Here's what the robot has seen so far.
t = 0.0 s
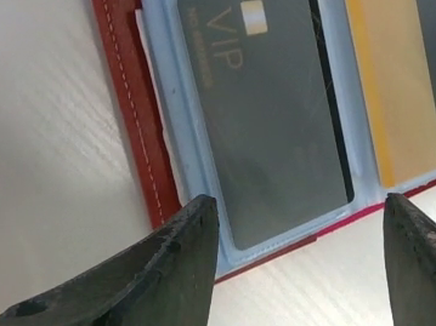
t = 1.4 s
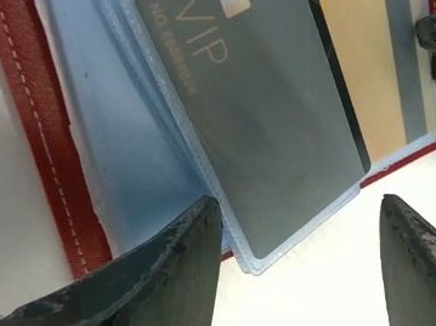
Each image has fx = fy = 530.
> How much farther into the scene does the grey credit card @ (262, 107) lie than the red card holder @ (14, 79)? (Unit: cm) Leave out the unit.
2.5
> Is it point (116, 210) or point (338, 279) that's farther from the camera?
point (338, 279)
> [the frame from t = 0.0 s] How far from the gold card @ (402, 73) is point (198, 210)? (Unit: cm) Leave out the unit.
11.5
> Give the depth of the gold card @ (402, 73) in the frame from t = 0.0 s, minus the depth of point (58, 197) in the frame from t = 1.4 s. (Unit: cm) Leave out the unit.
5.6
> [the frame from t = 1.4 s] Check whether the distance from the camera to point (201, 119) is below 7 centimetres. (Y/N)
N
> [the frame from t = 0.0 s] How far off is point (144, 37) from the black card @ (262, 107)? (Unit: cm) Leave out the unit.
4.5
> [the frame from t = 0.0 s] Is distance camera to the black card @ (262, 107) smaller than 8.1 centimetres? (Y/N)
N
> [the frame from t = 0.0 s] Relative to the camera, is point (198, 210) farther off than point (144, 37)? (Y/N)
N
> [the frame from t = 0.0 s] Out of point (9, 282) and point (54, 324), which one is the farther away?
point (9, 282)
